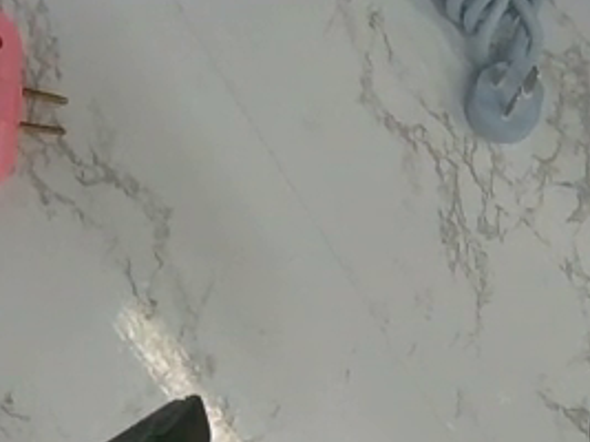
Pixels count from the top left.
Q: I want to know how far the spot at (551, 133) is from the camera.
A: about 45.3 centimeters
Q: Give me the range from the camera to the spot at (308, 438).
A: about 36.6 centimeters
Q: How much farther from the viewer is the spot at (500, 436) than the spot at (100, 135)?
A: about 5.7 centimeters
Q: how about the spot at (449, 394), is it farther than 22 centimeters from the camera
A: yes
